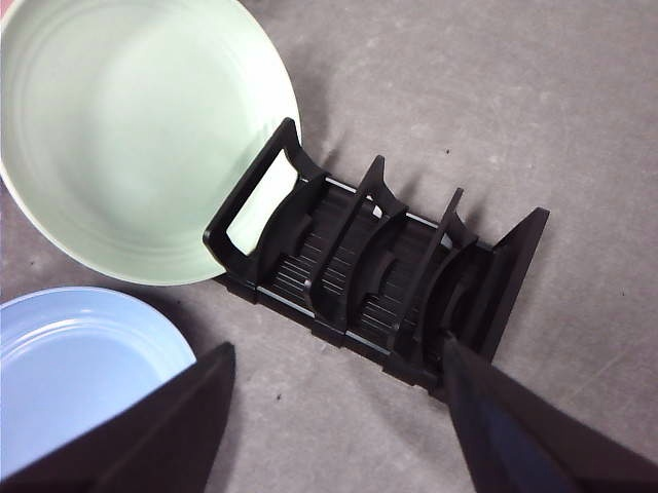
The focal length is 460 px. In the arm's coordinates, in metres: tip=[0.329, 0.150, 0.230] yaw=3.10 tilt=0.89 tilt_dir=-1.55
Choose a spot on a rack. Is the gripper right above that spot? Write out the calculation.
Rack: at (380, 278)
Going straight down, the gripper lands at: (357, 446)
Offset right in the picture ≈ 0.020 m
Offset up in the picture ≈ 0.107 m
Picture right, in the arm's axes = (cos(yaw), sin(yaw)) = (cos(3.10), sin(3.10)) = (-0.999, 0.042)
Picture up, in the arm's axes = (-sin(yaw), cos(yaw)) = (-0.042, -0.999)
Move = offset right × picture right + offset up × picture up = 0.020 × (-0.999, 0.042) + 0.107 × (-0.042, -0.999) = (-0.024, -0.106) m
New position = tip + move = (0.329, 0.150) + (-0.024, -0.106) = (0.305, 0.044) m
Distance to move = √((-0.024)² + (-0.106)²) = 0.109 m
Lined up (within 0.02 m)? 0.109 ≥ 0.02, so no
